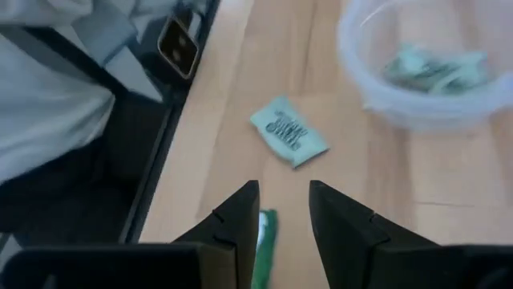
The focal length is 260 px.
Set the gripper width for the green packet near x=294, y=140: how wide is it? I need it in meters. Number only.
0.032
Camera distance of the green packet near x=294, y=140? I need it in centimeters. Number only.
18.7
